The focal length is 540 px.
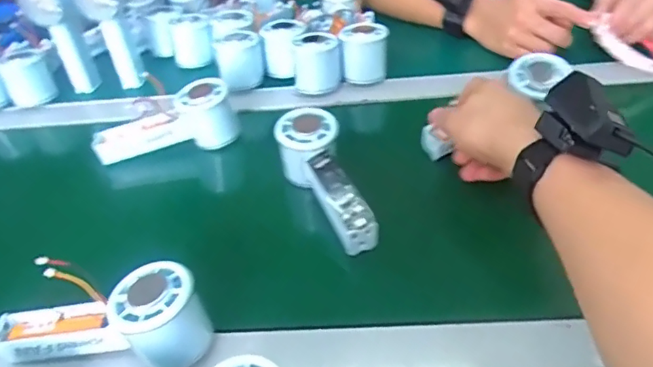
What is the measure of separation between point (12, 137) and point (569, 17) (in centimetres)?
70.8

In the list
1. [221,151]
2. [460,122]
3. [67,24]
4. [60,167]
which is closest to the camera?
[460,122]

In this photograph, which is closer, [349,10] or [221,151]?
[221,151]

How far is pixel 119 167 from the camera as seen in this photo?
1.979 feet

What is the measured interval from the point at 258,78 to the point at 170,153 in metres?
0.16

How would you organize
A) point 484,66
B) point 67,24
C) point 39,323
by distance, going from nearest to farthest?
point 39,323, point 67,24, point 484,66

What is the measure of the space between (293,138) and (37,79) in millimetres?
430

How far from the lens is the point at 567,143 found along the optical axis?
34.0 cm

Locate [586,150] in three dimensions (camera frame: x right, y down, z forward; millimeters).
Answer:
(166, -21, 342)

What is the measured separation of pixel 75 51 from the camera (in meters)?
0.72

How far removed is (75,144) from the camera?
0.77 metres

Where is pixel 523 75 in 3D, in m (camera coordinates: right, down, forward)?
(0.195, -0.107, 0.528)

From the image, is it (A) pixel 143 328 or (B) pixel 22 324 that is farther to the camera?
(B) pixel 22 324

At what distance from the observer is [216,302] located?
0.80m

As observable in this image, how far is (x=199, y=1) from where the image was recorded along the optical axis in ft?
2.65

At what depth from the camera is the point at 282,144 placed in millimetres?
504

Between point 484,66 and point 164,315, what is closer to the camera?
point 164,315

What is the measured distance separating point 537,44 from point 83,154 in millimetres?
670

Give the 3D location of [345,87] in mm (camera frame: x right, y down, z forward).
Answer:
(23, -117, 650)

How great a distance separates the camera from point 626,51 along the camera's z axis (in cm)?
58.9

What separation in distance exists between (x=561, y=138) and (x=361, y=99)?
0.33 m

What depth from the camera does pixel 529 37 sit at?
64.9cm

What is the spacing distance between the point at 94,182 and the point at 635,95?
2.791 ft
